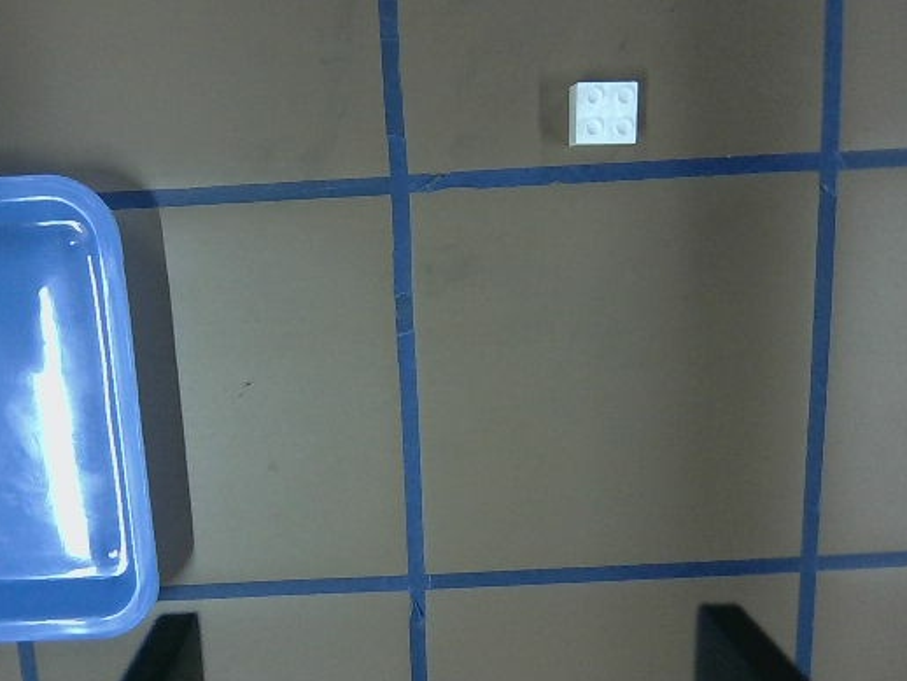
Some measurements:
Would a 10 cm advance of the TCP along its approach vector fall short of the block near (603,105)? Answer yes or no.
Yes
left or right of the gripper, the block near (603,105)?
Looks like right.
